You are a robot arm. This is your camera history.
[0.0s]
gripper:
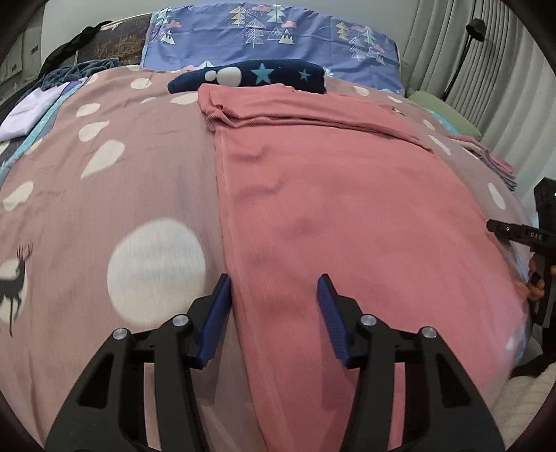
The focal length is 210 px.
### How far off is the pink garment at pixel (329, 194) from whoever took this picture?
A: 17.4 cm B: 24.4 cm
A

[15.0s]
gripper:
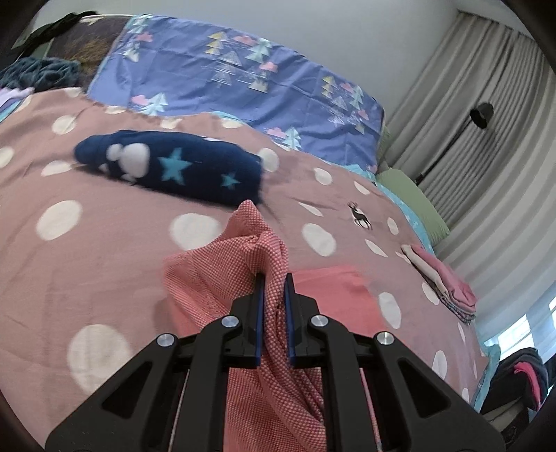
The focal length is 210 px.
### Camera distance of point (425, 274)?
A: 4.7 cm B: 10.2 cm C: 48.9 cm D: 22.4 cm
C

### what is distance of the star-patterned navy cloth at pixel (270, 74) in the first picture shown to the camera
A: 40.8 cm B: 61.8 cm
A

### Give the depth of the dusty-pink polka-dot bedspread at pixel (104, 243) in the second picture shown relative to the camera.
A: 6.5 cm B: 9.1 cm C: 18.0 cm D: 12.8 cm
C

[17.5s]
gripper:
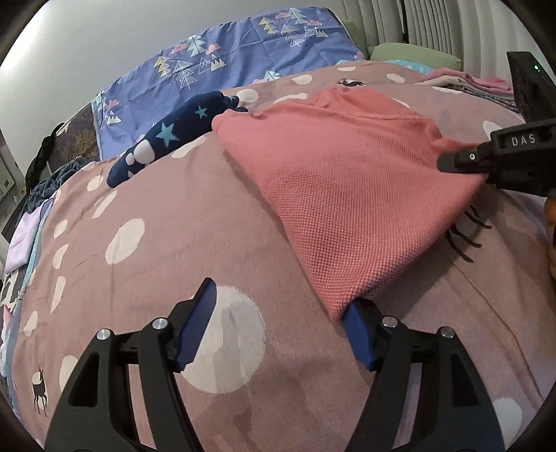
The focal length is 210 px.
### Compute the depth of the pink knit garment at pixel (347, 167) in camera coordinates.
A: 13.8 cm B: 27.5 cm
A

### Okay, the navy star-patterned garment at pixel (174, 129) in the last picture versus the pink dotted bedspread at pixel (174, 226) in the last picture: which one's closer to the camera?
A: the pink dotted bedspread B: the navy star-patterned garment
A

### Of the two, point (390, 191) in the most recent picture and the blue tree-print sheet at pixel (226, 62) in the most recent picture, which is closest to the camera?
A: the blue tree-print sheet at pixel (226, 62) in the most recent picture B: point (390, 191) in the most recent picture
B

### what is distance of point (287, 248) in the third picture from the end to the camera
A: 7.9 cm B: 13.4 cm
B

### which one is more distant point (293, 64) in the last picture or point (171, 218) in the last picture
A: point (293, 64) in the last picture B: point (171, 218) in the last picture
A

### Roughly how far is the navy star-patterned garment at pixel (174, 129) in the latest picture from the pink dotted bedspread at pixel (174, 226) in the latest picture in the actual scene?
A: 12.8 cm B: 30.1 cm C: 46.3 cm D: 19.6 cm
B

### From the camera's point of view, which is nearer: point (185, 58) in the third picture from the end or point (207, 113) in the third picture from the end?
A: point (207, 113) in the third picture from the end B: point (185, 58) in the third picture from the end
A

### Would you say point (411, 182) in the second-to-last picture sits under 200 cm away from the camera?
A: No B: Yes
B

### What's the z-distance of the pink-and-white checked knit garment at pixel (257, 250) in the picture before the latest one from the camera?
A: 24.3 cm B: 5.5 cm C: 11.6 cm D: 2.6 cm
C

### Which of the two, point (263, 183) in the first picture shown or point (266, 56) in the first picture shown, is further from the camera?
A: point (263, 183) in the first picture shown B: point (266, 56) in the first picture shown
B

